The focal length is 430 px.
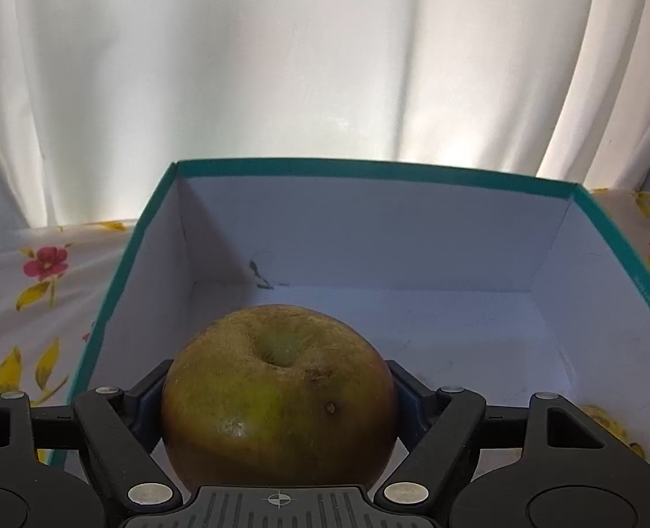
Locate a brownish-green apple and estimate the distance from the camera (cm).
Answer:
(277,396), 9.6 cm

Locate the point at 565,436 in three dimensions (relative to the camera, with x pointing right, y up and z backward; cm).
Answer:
(5.6, -3.9, -8.2)

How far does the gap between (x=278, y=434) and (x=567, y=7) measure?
40.7cm

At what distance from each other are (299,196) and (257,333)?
172mm

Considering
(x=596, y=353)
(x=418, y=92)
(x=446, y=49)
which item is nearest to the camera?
(x=596, y=353)

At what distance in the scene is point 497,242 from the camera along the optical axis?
0.989ft

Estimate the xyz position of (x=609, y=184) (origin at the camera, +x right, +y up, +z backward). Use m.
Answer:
(0.389, 0.105, -0.489)

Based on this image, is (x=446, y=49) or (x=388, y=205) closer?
(x=388, y=205)

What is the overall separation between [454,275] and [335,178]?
126mm

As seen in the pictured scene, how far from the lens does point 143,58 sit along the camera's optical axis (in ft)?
0.90

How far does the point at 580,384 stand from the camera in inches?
10.28

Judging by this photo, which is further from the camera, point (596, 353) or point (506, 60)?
point (506, 60)

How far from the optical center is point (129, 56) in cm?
26.8

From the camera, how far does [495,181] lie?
0.890 feet

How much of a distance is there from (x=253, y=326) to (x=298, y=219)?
0.18 metres

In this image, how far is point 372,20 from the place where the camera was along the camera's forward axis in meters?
0.30

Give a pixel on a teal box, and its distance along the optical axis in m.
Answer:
(636, 286), 0.212 m

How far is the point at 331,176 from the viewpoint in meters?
0.27

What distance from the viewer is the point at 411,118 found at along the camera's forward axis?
36.9 centimetres
